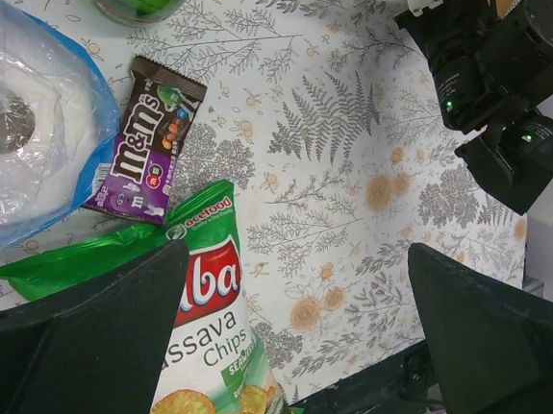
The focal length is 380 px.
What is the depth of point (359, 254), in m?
0.470
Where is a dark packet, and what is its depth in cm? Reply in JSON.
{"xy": [133, 191], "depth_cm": 28.6}
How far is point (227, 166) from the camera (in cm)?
36.2
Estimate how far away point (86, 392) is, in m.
0.080
